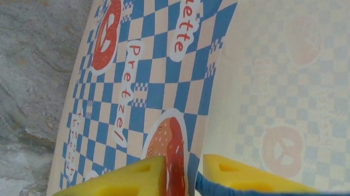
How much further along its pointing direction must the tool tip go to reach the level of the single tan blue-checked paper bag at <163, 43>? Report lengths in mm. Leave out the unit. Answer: 44
